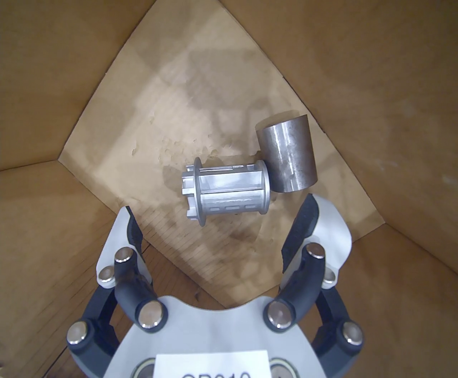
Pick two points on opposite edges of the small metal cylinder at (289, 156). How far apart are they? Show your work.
Actual span ≈ 5.5 cm
Edges: (281, 122), (297, 190)
Span in the image = √((297 − 281)² + (190 − 122)²) = 70 px
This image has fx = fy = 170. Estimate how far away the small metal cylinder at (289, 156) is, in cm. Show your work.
Depth = focal length × actual span ÷ span in the image = 170 × 5.5 ÷ 70 = 13.4 cm
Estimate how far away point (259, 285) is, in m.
0.211
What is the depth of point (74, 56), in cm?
11.8
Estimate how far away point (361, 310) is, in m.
0.131
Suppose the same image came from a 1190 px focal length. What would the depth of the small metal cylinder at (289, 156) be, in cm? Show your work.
Depth = focal length × actual span ÷ span in the image = 1190 × 5.5 ÷ 70 = 93.5 cm
